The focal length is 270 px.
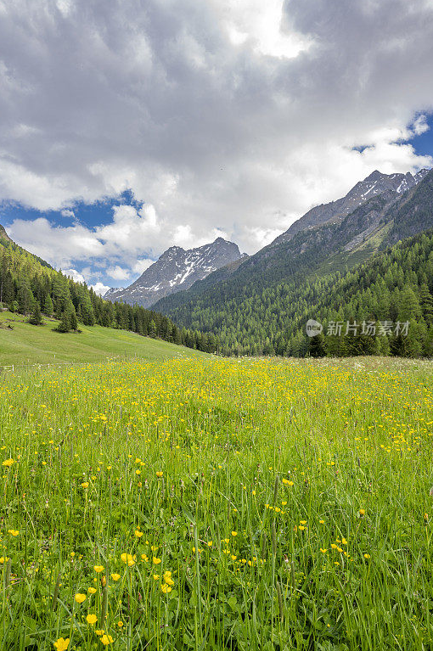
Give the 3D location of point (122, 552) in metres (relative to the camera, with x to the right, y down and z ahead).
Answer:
(-0.78, 1.88, 2.22)

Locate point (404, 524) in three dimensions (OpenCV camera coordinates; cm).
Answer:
(181, 194, 264)

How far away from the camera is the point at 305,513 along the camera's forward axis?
2.80 meters

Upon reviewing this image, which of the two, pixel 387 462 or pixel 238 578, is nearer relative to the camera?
pixel 238 578

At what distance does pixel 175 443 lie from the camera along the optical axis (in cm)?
431

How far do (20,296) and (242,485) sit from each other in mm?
91422

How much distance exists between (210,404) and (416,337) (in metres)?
69.9

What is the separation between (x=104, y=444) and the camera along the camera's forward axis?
4123 mm

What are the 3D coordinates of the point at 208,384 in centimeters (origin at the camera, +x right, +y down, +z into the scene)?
(-25, 185, 830)

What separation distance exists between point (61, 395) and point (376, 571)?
7480 mm

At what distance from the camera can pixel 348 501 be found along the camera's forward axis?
2.82 meters

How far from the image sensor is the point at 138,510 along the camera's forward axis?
2771 mm

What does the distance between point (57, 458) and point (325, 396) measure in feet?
21.2

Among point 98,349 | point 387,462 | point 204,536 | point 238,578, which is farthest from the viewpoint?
point 98,349

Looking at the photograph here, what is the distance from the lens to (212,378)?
9459mm

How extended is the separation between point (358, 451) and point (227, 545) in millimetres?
2740

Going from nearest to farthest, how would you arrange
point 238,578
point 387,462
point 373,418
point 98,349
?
point 238,578, point 387,462, point 373,418, point 98,349

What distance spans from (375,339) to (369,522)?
56.4 meters

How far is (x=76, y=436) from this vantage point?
4452mm

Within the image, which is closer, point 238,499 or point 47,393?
point 238,499

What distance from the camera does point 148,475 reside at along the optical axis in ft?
11.2

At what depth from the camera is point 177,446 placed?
3.97m

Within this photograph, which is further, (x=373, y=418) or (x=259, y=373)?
(x=259, y=373)
